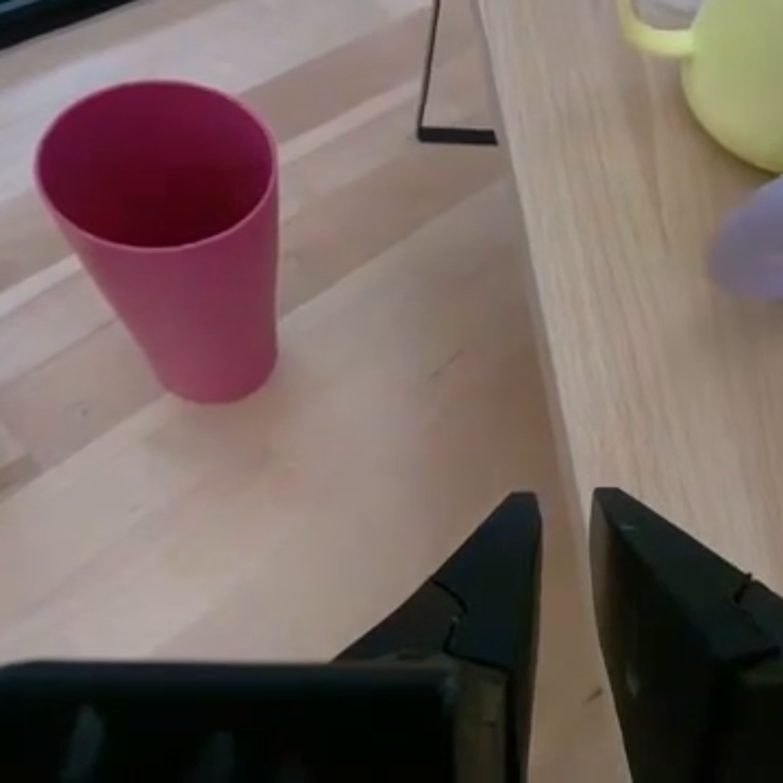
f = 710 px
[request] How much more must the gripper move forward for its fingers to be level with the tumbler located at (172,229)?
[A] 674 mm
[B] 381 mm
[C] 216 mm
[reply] C
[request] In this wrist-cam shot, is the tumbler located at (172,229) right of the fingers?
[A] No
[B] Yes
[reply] A
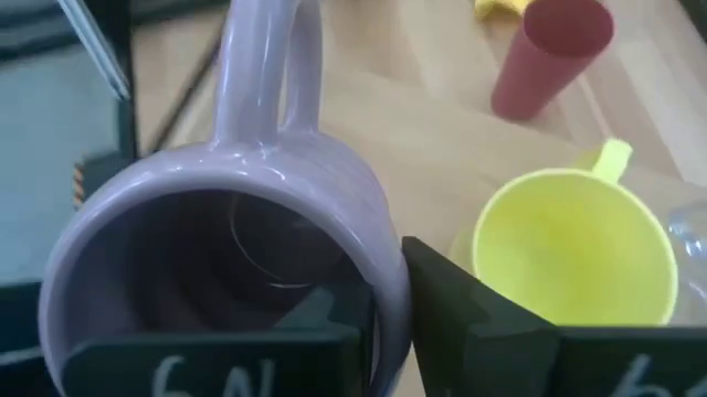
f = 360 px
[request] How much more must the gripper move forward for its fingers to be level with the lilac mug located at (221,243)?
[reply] 17 mm
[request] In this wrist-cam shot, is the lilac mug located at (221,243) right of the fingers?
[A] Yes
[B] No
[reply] B
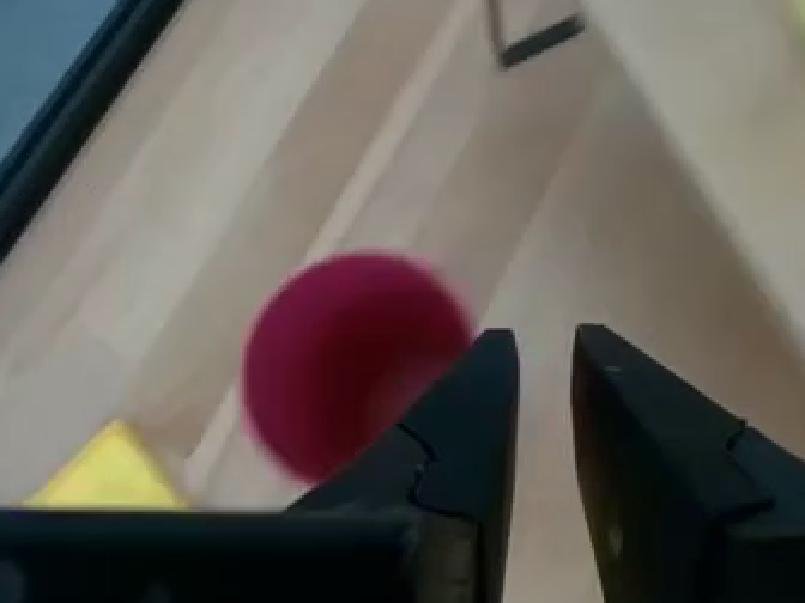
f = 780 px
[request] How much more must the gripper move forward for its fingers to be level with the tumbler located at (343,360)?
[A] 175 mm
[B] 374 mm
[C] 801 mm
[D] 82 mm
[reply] A
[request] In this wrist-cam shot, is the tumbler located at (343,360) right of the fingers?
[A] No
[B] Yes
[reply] A
